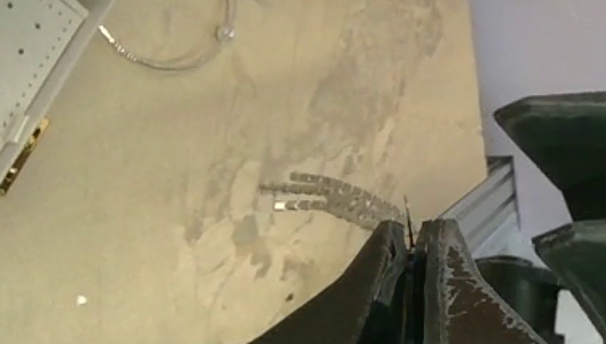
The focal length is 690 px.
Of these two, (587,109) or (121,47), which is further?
(121,47)

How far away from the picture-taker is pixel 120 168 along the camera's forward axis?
0.414 m

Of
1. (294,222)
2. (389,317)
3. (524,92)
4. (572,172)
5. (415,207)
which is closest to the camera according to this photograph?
(389,317)

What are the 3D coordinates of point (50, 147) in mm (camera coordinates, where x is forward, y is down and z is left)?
(381, -13, 122)

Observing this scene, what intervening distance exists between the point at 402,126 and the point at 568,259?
472mm

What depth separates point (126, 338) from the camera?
0.421 m

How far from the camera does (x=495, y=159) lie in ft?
2.791

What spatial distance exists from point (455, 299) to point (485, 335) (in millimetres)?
13

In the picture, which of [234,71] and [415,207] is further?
[415,207]

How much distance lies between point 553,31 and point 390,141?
277mm

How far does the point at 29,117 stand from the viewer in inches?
10.88

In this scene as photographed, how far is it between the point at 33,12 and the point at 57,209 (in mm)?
130

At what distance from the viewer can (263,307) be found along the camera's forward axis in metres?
0.509

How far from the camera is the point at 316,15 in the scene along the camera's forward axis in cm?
54.5

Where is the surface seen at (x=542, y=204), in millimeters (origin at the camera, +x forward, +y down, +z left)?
(850, 43, -304)

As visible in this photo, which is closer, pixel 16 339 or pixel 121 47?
pixel 16 339

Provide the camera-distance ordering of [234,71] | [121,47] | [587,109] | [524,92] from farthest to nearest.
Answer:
[524,92], [234,71], [121,47], [587,109]

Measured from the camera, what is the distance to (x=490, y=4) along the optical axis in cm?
79.6

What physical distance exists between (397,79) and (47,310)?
36.5cm

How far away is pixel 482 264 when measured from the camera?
0.564m

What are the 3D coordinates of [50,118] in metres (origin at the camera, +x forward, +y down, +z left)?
(0.380, -0.028, 0.122)

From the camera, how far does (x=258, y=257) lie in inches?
19.82

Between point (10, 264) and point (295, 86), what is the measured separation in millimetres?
232
